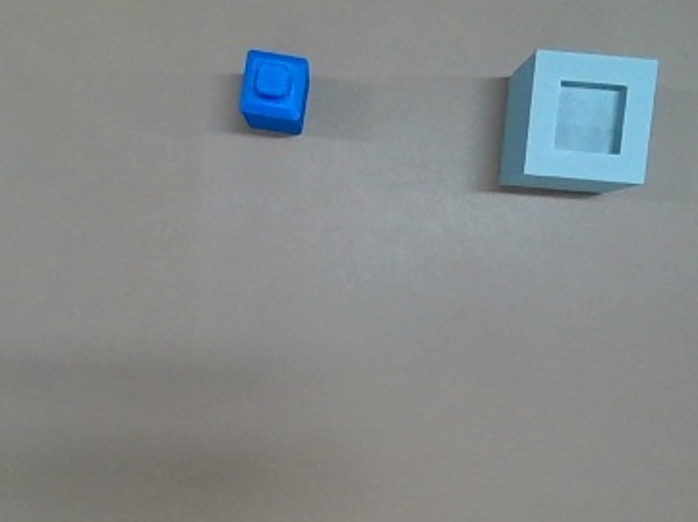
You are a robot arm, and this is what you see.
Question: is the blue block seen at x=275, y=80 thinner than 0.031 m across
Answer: no

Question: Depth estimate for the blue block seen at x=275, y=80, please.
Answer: 54.3 cm

